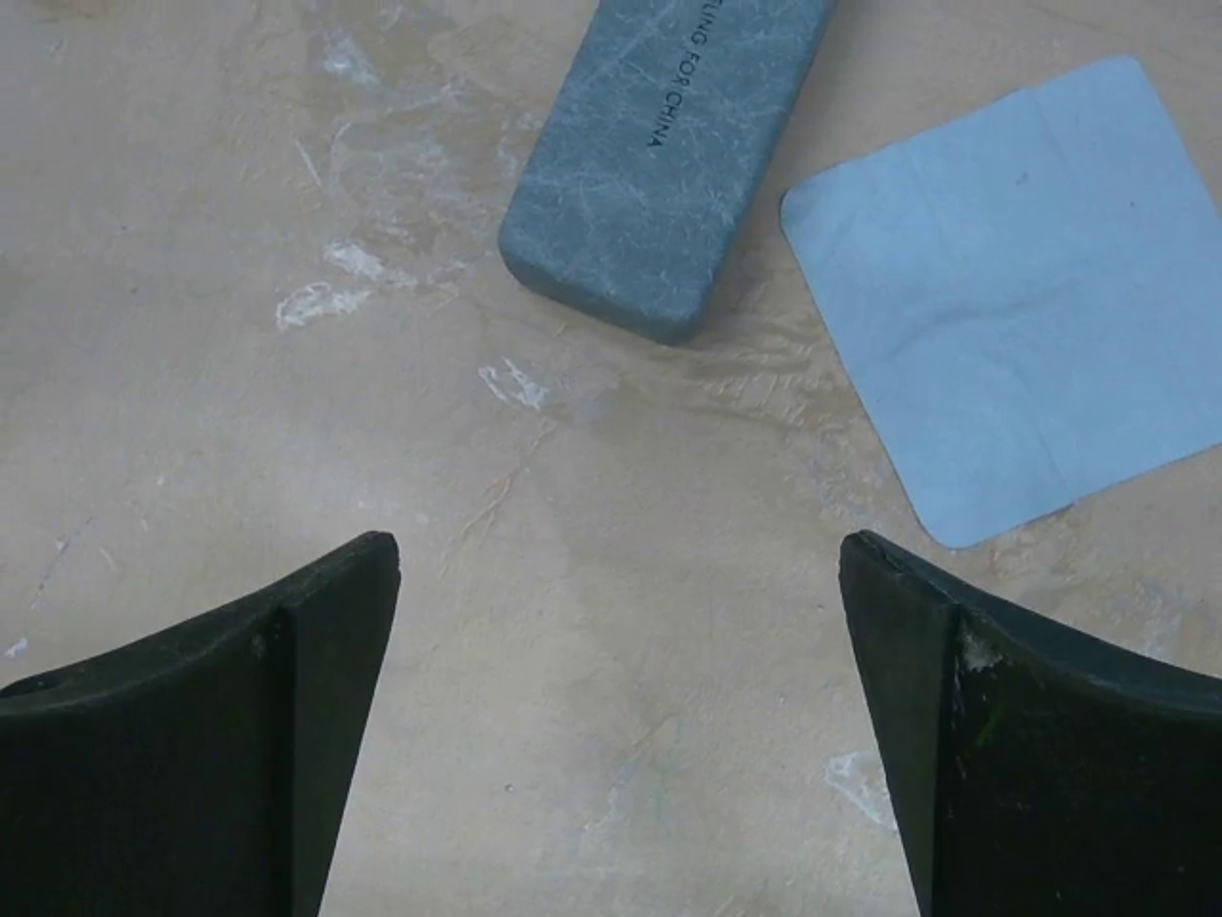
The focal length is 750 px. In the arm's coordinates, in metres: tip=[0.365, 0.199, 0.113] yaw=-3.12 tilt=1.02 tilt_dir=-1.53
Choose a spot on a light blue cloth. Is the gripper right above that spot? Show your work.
Light blue cloth: pixel (1012, 268)
Going straight down, the gripper lands at: (634, 555)
Error right in the image: about 0.129 m
Error up in the image: about 0.095 m
Image right, in the arm's axes = (cos(yaw), sin(yaw)) = (cos(-3.12), sin(-3.12)) = (-1.000, -0.022)
Image up, in the arm's axes = (-sin(yaw), cos(yaw)) = (0.022, -1.000)
Move = error right * image right + error up * image up = 0.129 * (-1.000, -0.022) + 0.095 * (0.022, -1.000) = (-0.127, -0.098) m
New position = tip + move = (0.365, 0.199) + (-0.127, -0.098) = (0.238, 0.101) m
Length of the move = sqrt((-0.127)^2 + (-0.098)^2) = 0.160 m
Lined up (within 0.02 m)? 0.160 >= 0.02, so no
